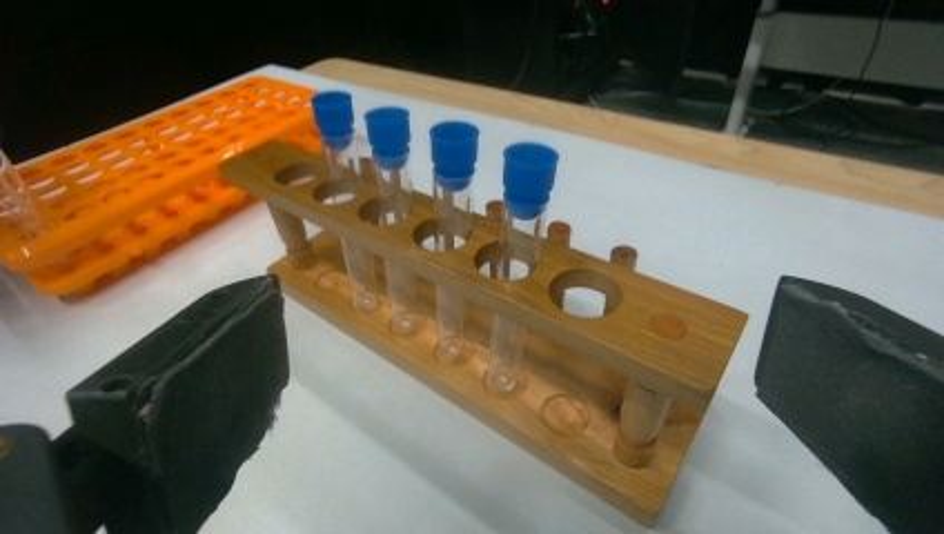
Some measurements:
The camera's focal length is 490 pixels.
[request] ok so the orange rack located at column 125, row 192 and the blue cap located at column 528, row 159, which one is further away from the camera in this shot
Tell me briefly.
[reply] The orange rack is deeper.
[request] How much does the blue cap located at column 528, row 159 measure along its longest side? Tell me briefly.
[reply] That's around 2.2 cm.
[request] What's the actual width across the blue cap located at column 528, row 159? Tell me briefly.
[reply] 1.4 cm
